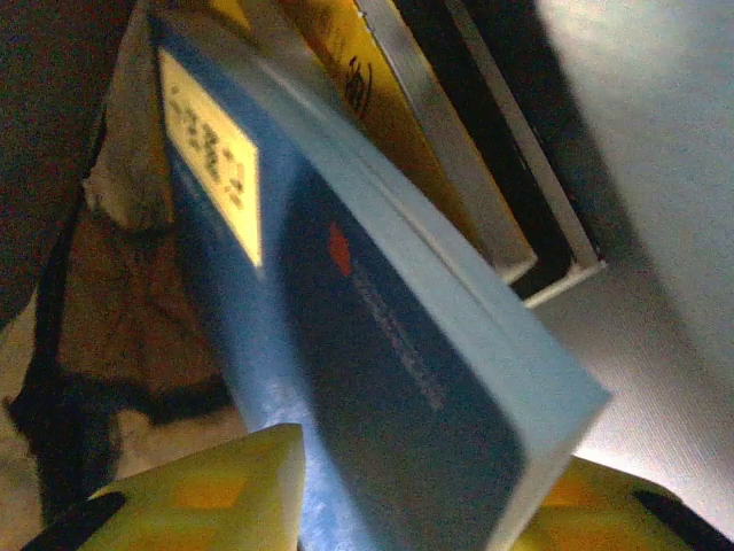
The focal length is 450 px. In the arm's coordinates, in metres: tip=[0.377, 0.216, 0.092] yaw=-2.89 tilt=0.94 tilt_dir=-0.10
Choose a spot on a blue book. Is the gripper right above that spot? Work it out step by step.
Blue book: at (379, 379)
Going straight down, the gripper lands at: (375, 447)
Offset right in the picture ≈ 0.012 m
Offset up in the picture ≈ 0.021 m
Picture right, in the arm's axes = (cos(yaw), sin(yaw)) = (cos(-2.89), sin(-2.89)) = (-0.969, -0.249)
Picture up, in the arm's axes = (-sin(yaw), cos(yaw)) = (0.249, -0.969)
Move = offset right * picture right + offset up * picture up = 0.012 * (-0.969, -0.249) + 0.021 * (0.249, -0.969) = (-0.006, -0.023) m
New position = tip + move = (0.377, 0.216) + (-0.006, -0.023) = (0.371, 0.193) m
Length of the move = sqrt((-0.006)^2 + (-0.023)^2) = 0.024 m
Lined up (within 0.02 m)? 0.024 >= 0.02, so no
